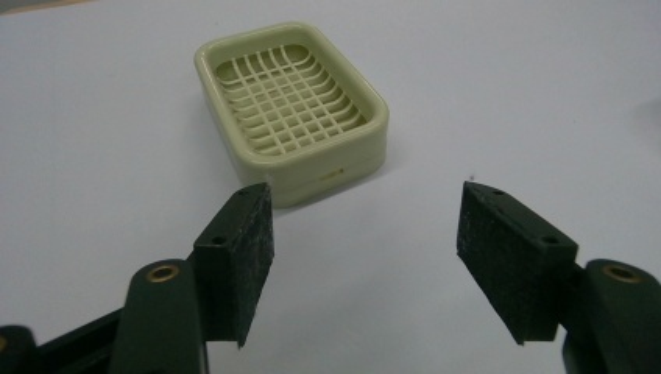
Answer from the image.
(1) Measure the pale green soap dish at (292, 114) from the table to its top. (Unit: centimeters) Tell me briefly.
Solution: In this pose, the height of the pale green soap dish at (292, 114) is 3.2cm.
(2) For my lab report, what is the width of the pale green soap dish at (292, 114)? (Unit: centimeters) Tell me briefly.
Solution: The span of the pale green soap dish at (292, 114) from edge to edge is 8.5cm.
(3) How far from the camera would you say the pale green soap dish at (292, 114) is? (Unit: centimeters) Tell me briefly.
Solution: Looking through the camera, the pale green soap dish at (292, 114) is about 20.6cm away.
